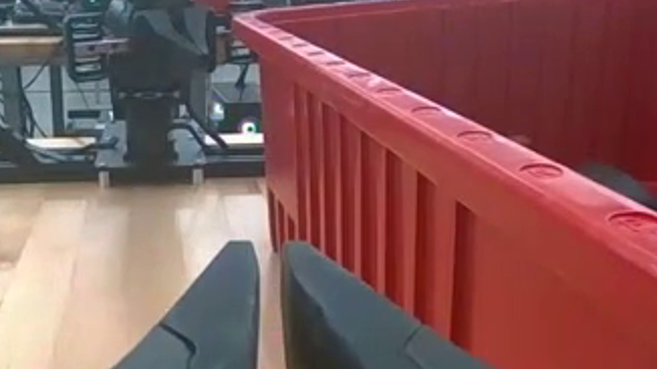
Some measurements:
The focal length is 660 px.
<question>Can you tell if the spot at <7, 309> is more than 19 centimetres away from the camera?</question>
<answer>yes</answer>
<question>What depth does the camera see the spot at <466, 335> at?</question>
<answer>23.5 centimetres</answer>
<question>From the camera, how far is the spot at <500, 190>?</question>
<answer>17.6 centimetres</answer>
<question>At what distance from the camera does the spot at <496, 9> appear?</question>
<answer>62.6 centimetres</answer>
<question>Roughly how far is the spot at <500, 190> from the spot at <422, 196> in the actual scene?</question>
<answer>7.1 centimetres</answer>
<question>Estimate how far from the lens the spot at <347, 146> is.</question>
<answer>32.3 centimetres</answer>
